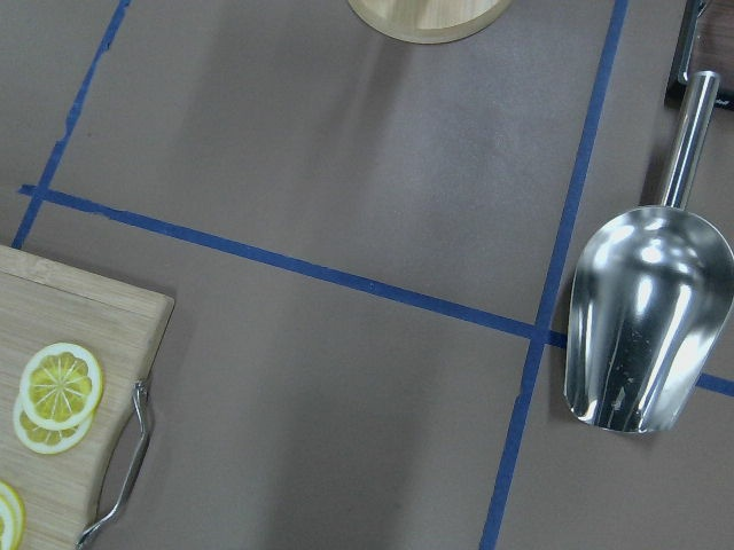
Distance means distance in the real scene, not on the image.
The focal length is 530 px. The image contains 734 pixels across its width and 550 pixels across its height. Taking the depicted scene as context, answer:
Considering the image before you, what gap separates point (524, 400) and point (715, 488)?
0.434ft

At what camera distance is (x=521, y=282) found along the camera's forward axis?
0.381 m

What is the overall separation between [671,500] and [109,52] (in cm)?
54.2

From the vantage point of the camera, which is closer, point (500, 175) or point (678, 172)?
point (678, 172)

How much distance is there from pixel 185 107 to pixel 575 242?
0.321 meters

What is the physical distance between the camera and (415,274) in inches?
15.25

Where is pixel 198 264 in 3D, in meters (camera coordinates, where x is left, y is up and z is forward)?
(0.128, 0.007, 0.401)

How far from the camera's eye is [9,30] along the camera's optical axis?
0.456 m

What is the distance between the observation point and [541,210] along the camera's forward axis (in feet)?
1.278

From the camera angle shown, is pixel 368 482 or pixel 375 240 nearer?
pixel 368 482

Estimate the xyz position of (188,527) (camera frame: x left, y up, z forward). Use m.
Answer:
(0.124, -0.175, 0.364)

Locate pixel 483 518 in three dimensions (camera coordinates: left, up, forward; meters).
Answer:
(-0.076, -0.163, 0.352)

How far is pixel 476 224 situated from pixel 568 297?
8.3 centimetres

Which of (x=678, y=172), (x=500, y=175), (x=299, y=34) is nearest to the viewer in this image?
(x=678, y=172)

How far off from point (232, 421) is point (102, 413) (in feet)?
0.288

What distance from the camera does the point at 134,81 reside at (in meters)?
0.437

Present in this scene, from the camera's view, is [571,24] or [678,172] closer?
[678,172]

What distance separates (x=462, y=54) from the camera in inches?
16.51

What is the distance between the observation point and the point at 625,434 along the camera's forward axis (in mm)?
355

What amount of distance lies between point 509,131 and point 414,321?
0.534 feet

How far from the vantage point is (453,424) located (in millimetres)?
365

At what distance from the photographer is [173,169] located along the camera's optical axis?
0.418m

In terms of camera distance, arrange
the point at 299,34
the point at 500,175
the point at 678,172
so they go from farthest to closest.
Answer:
the point at 299,34 → the point at 500,175 → the point at 678,172
